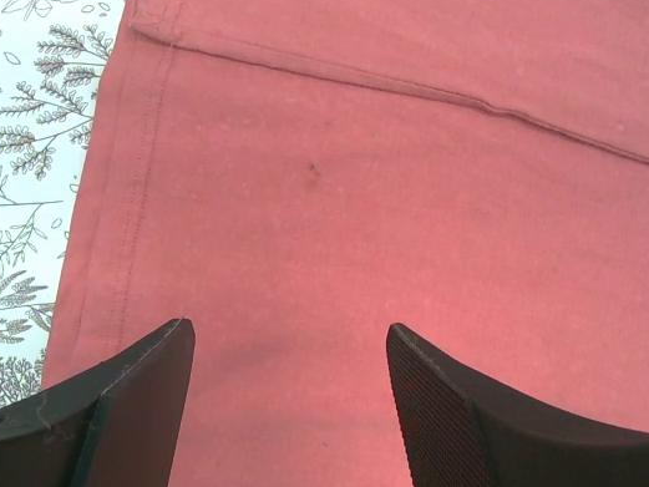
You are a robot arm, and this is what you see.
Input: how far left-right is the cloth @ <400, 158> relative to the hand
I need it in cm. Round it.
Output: right 6
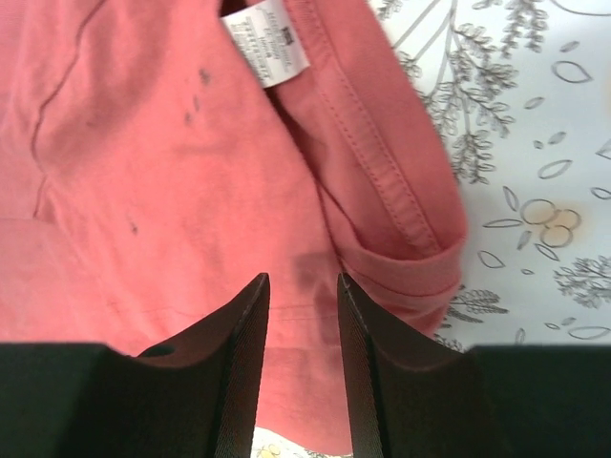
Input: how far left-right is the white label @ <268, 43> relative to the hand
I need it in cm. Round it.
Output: left 1
